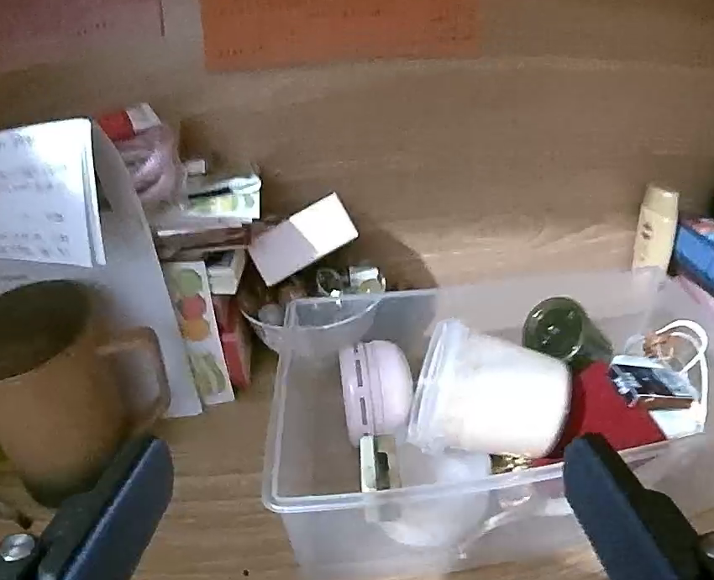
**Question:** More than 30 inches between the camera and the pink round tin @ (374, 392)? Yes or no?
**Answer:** no

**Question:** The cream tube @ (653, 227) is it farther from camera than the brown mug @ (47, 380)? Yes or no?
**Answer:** yes

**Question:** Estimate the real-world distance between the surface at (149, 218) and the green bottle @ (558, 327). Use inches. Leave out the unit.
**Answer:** 10

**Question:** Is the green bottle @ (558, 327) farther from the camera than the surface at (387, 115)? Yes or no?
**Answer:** no

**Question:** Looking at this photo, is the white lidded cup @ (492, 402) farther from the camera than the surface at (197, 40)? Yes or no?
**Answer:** no

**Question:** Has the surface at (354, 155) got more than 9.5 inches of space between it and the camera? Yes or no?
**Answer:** yes

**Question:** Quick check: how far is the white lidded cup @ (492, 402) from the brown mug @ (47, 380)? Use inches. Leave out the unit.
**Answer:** 9

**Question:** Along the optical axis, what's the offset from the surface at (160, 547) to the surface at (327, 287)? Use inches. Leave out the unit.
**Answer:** 5

